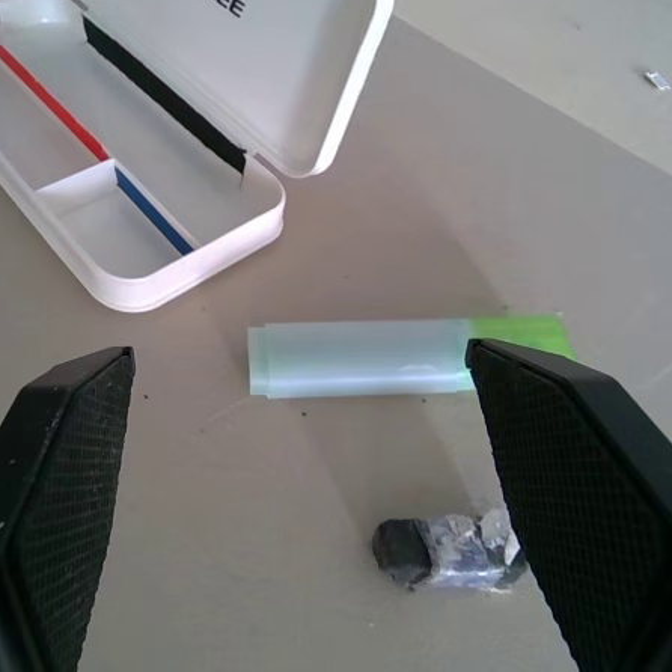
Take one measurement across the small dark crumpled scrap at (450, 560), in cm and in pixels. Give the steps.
Physical span: about 1.8 cm
Opposite edges: (445, 516), (453, 586)
Span in the image = sqrt((453 - 445)^2 + (586 - 516)^2) = 70 px
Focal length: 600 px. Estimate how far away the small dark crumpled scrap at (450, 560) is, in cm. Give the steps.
Depth = focal length * physical span / span in the image = 600 * 1.8 / 70 = 15.4 cm
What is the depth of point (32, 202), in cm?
22.3
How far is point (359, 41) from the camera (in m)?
0.18
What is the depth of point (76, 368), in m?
0.09
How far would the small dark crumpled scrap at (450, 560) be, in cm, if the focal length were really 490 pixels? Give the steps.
Depth = focal length * physical span / span in the image = 490 * 1.8 / 70 = 12.6 cm
